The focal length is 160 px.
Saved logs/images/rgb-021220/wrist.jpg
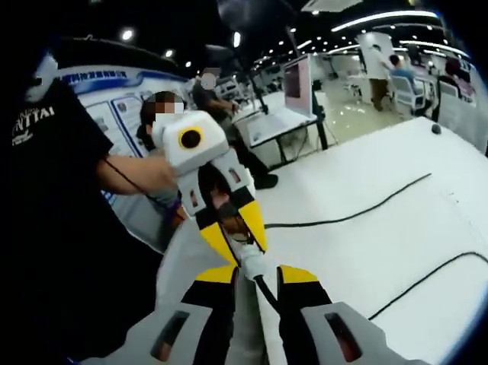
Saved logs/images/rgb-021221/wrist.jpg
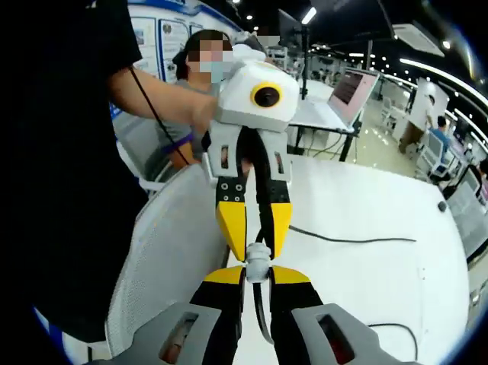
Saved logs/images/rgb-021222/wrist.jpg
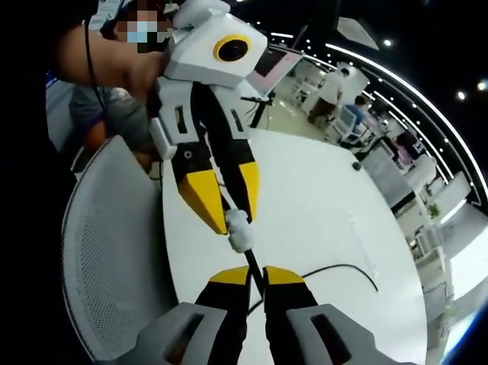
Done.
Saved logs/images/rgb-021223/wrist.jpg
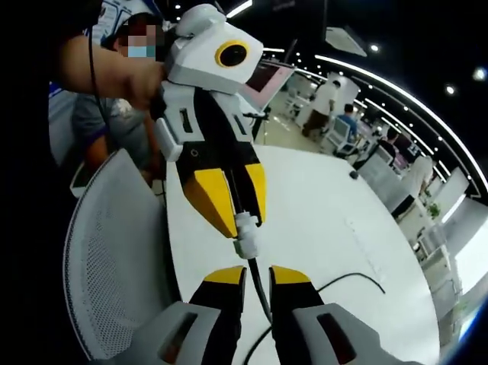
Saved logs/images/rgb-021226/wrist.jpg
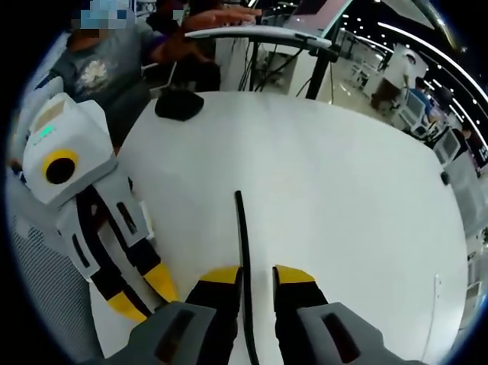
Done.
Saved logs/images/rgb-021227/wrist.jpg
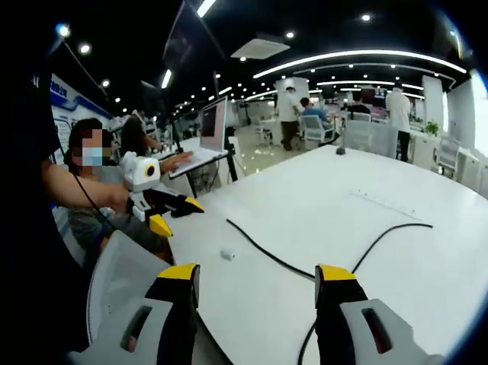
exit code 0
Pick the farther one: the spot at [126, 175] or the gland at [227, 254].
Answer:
the gland at [227, 254]
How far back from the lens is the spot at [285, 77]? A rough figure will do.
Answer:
4681 mm
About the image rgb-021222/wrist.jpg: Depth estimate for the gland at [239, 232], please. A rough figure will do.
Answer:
114 mm
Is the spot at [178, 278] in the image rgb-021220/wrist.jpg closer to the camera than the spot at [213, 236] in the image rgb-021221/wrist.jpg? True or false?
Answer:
true
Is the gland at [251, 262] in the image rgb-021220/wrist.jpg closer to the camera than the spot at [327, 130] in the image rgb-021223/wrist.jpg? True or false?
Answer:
true
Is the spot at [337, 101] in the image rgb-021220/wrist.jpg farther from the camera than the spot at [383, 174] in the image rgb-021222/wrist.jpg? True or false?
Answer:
true
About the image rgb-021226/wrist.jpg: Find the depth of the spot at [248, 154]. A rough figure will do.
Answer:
207 mm
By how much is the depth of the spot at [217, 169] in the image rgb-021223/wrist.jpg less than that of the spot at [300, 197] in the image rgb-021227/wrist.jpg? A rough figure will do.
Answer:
436 mm
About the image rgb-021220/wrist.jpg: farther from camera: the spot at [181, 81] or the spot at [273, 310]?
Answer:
the spot at [181, 81]
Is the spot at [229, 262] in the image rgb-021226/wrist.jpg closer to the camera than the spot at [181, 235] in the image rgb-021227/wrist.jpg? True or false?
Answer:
true
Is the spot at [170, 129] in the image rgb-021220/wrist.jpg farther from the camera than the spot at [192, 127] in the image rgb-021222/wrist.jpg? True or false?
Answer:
true
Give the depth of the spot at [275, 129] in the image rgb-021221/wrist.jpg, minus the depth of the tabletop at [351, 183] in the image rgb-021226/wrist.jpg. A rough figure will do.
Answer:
-43 mm
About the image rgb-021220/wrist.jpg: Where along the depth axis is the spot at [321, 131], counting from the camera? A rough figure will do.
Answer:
671 mm
